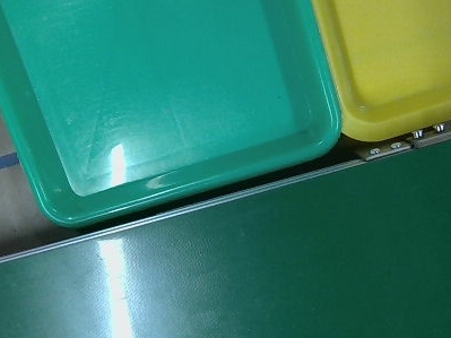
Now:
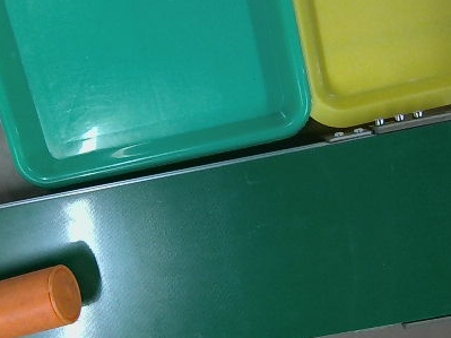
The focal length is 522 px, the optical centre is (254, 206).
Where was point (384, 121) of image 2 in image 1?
[423, 132]
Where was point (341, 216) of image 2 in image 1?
[385, 238]
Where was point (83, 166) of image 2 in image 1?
[108, 203]
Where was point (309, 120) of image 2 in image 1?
[340, 136]
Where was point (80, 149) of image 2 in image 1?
[104, 185]
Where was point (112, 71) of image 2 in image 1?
[130, 101]
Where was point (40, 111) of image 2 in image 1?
[59, 148]
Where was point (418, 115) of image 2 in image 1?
out of view
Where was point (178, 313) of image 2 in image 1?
out of view
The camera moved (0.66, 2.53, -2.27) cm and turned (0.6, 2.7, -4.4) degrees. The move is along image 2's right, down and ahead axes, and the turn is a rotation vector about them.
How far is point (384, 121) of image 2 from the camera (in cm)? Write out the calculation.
In image 1: (423, 132)
Lens distortion: small
Corrected for the turn = (423, 132) rotated by (-0.6, -2.7, 4.4) degrees = (401, 151)
Shift in y = 151 - 121 = 30 px
Pixels from centre = 151 - 206 = -55 px
Depth = (focal length · move down - pixels from centre · move ahead) / shift = (522 · 2.53 - (-55) · (-2.27)) / 30 = (1320.66 - 124.85) / 30 = 1195.81 / 30 = 39.9 cm
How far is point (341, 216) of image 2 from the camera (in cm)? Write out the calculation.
In image 1: (385, 238)
Lens distortion: small
Corrected for the turn = (385, 238) rotated by (-0.6, -2.7, 4.4) degrees = (356, 252)
Shift in y = 252 - 216 = 36 px
Pixels from centre = 252 - 206 = 46 px
Depth = (focal length · move down - pixels from centre · move ahead) / shift = (522 · 2.53 - 46 · (-2.27)) / 36 = (1320.66 - (-104.42)) / 36 = 1425.08 / 36 = 39.6 cm
